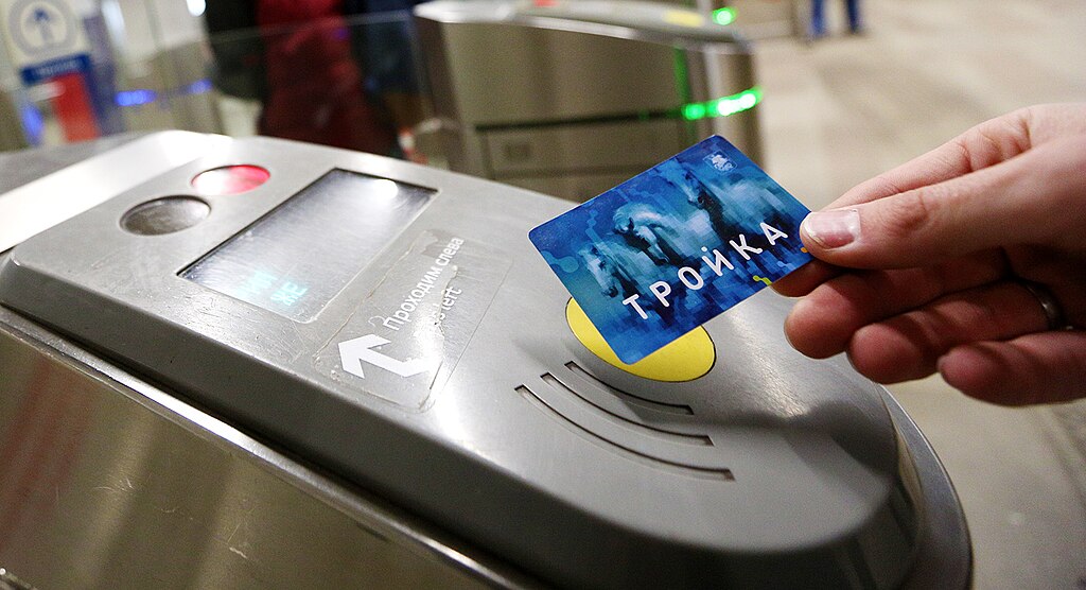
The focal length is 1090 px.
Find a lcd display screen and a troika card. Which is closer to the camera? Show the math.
Lcd display screen: at (311, 243), depth ~ 43.2 cm
Troika card: at (675, 246), depth ~ 38.0 cm
Compare the depths: 38.0 < 43.2
Answer: troika card
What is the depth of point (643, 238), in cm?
38.3
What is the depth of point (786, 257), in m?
0.377
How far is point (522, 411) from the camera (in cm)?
34.5
